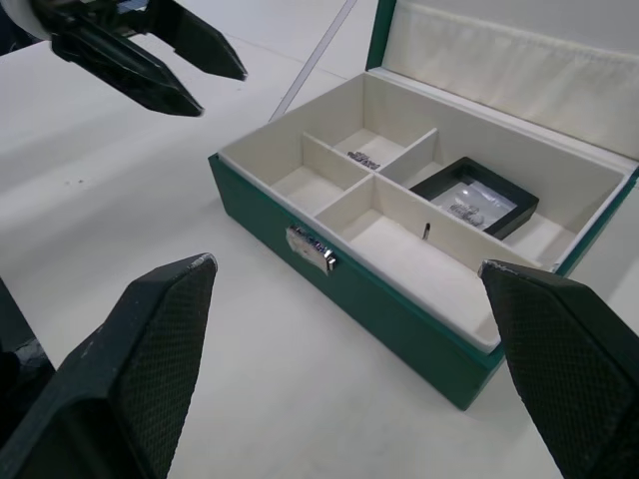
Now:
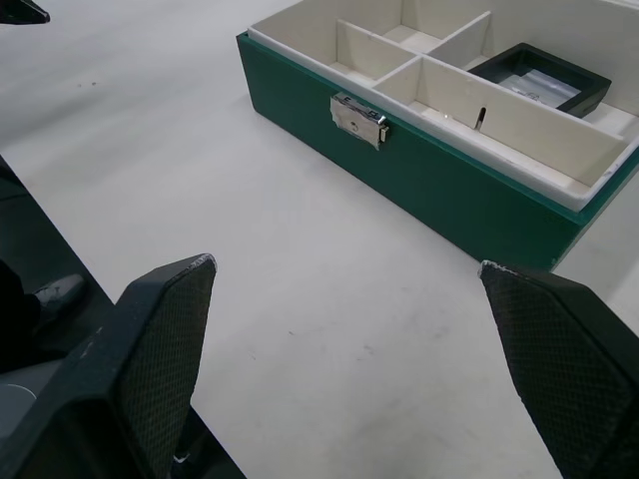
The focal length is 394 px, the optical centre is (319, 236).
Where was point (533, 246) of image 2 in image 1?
[457, 374]
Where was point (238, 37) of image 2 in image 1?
[210, 158]
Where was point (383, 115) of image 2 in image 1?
[330, 249]
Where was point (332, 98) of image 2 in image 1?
[287, 229]
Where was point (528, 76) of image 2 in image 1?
[472, 186]
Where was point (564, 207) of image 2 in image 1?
[475, 348]
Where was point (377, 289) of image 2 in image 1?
[326, 404]
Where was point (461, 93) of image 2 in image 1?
[409, 208]
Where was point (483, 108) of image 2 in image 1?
[428, 223]
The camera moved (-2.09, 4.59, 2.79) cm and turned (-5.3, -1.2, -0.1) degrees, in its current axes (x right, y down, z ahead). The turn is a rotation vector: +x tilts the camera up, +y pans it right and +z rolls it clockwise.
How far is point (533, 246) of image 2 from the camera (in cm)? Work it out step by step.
Same point in image 1: (457, 374)
Lens distortion: small
With the camera's turn undone = (457, 374) rotated by (5.3, 1.2, 0.1) degrees = (462, 335)
Shift in y = 335 - 246 = 89 px
Pixels from centre = 335 - 236 = 99 px
Depth = (focal length * move down - pixels from centre * move ahead) / shift = (394 * 4.59 - 99 * 2.79) / 89 = (1808.46 - 276.21) / 89 = 1532.25 / 89 = 17.2 cm
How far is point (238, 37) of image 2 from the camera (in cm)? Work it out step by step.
Same point in image 1: (210, 158)
Lens distortion: small
With the camera's turn undone = (210, 158) rotated by (5.3, 1.2, 0.1) degrees = (217, 120)
Shift in y = 120 - 37 = 83 px
Pixels from centre = 120 - 236 = -116 px
Depth = (focal length * move down - pixels from centre * move ahead) / shift = (394 * 4.59 - (-116) * 2.79) / 83 = (1808.46 - (-323.64)) / 83 = 2132.1 / 83 = 25.7 cm
